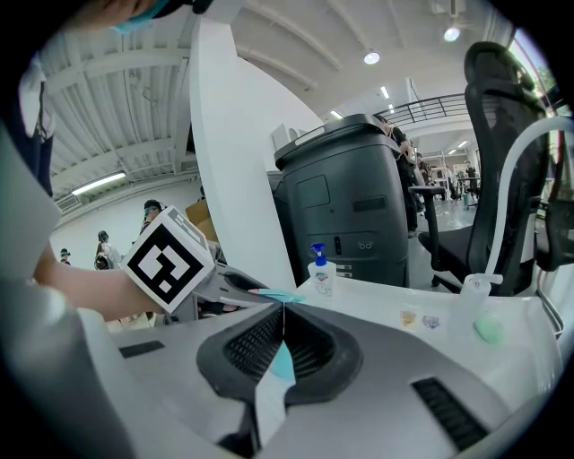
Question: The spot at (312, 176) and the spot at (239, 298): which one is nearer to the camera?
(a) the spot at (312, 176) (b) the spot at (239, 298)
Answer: b

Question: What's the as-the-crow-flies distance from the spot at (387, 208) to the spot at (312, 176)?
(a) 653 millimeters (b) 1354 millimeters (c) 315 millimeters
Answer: c

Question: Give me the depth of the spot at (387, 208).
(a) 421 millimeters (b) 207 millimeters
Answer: a

